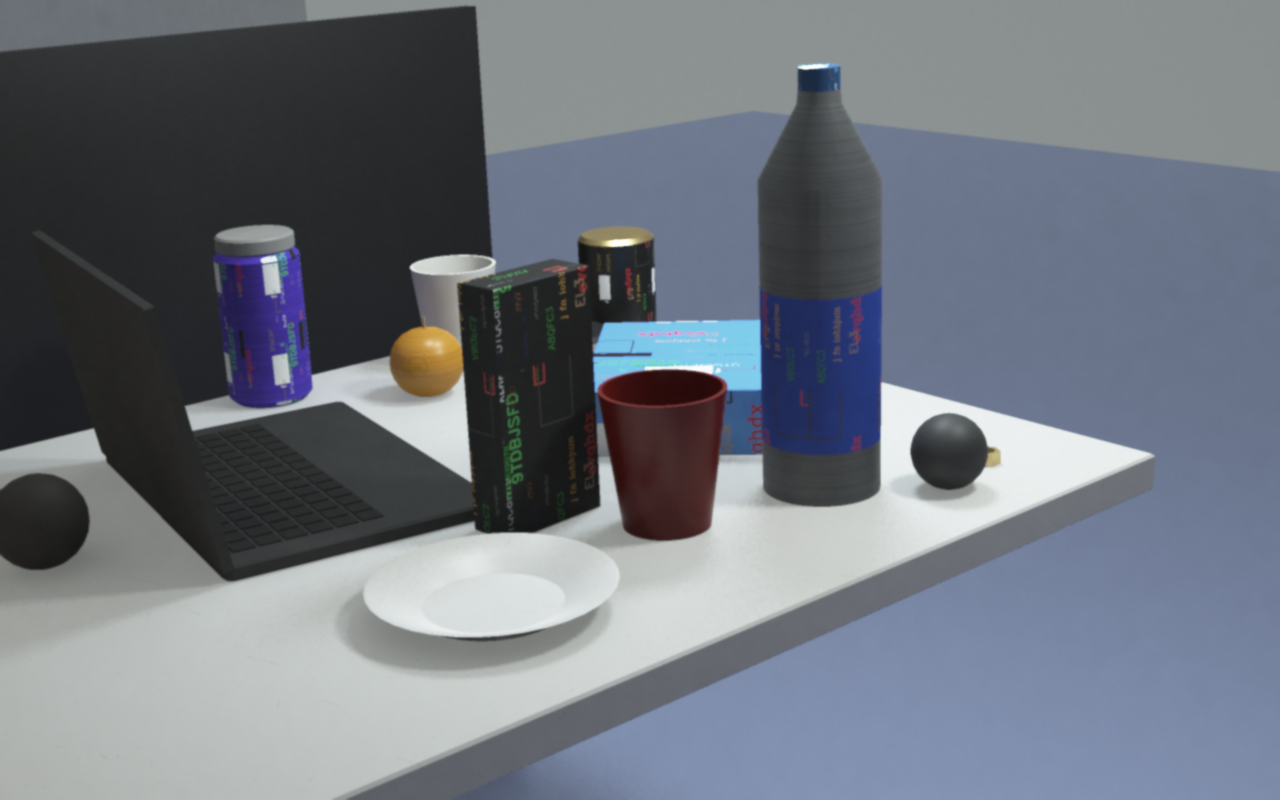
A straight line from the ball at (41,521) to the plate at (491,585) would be 0.309 m long.
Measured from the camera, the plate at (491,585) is 1.102 m away.
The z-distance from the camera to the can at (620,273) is 1.606 m.
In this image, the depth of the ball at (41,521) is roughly 1.132 m.
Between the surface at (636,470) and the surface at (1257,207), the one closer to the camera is the surface at (636,470).
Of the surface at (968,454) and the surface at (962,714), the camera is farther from the surface at (962,714).
